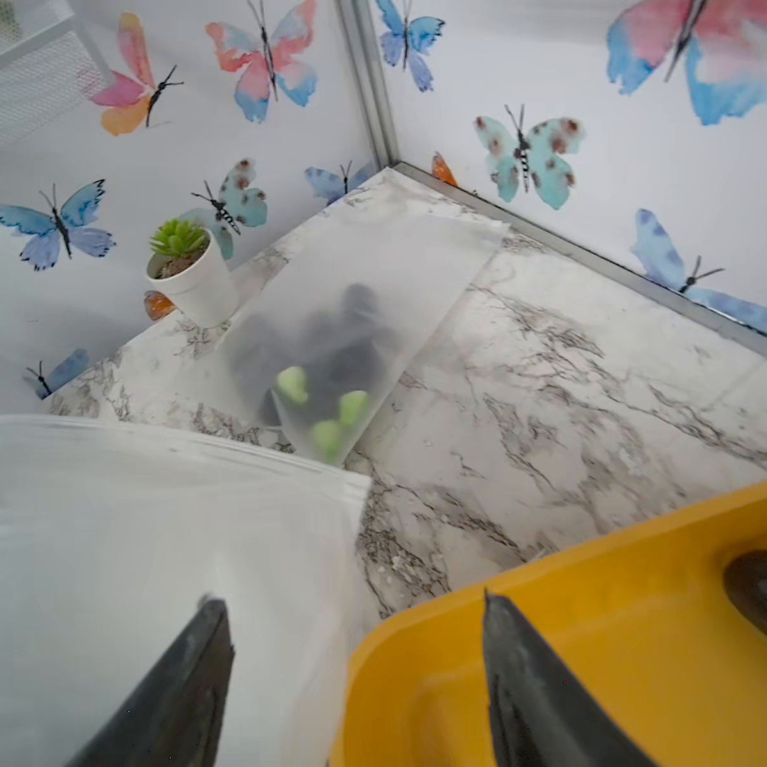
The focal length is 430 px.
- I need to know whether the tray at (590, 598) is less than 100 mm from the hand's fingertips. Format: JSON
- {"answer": false}
